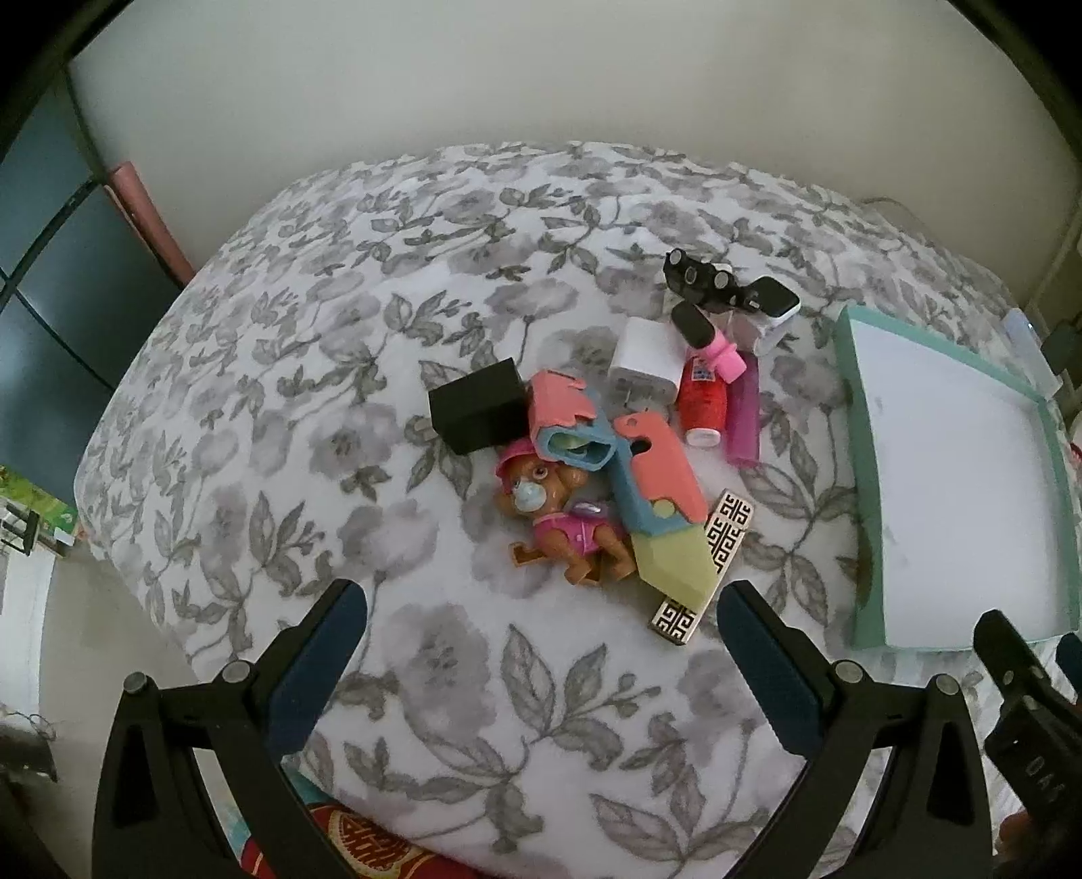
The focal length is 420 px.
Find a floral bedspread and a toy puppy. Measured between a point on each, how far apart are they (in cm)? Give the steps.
Floral bedspread: at (508, 719), depth ≈ 17.6 cm
Toy puppy: at (539, 486), depth ≈ 19.4 cm
Gap in the image plane ≈ 11.5 cm
Depth gap = 19.4 − 17.6 = 1.8 cm
Straight-line distance = √(gap in the image plane² + depth gap²) = √(11.5² + 1.8²) = 11.6 cm
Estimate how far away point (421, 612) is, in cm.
20.5
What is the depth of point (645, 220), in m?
0.327
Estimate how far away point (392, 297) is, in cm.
32.0
